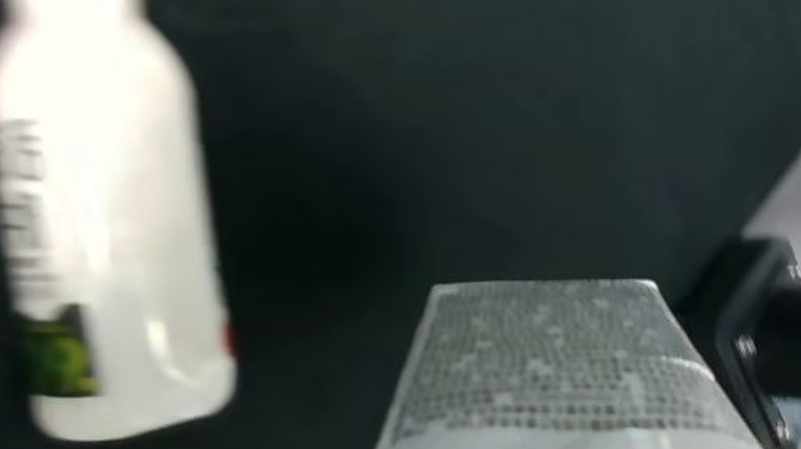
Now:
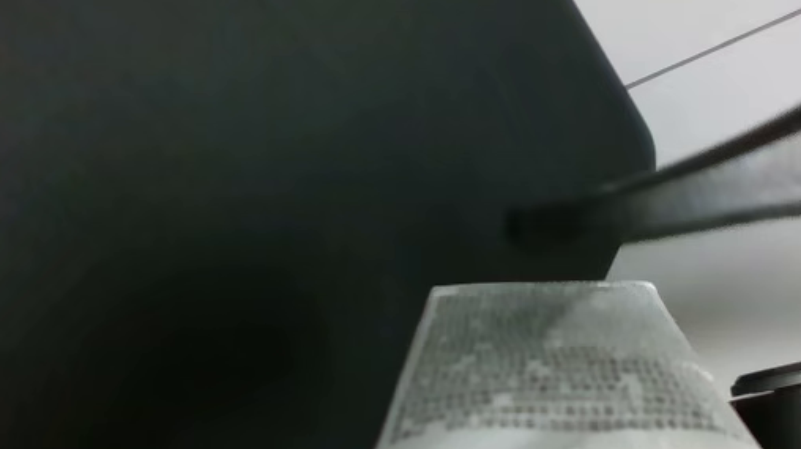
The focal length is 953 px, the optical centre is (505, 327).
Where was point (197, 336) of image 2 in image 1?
[464, 98]
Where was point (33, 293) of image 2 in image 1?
[348, 19]
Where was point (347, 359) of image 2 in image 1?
[576, 156]
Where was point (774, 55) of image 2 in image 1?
out of view
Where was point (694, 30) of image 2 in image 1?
out of view
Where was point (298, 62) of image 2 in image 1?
out of view
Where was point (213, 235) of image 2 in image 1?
[494, 6]
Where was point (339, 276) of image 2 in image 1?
[585, 75]
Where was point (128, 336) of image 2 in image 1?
[412, 81]
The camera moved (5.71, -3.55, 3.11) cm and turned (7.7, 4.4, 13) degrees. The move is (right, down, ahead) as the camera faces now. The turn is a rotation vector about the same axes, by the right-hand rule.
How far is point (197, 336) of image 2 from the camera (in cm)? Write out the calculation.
Same point in image 1: (464, 98)
Lens distortion: small
Corrected for the turn = (464, 98) rotated by (-7.7, -4.4, -13) degrees = (357, 251)
Disparity in x = 357 - 197 = 160 px
Pixels from centre = 357 - 505 = -148 px
Depth = (focal length * move right - pixels from centre * move ahead) / disparity = (953 * 5.71 - (-148) * 3.11) / 160 = (5441.63 - (-460.28)) / 160 = 5901.91 / 160 = 36.9 cm
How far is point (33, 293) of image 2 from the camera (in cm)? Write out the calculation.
Same point in image 1: (348, 19)
Lens distortion: small
Corrected for the turn = (348, 19) rotated by (-7.7, -4.4, -13) degrees = (228, 200)
Disparity in x = 228 - 33 = 195 px
Pixels from centre = 228 - 505 = -277 px
Depth = (focal length * move right - pixels from centre * move ahead) / disparity = (953 * 5.71 - (-277) * 3.11) / 195 = (5441.63 - (-861.47)) / 195 = 6303.1 / 195 = 32.3 cm
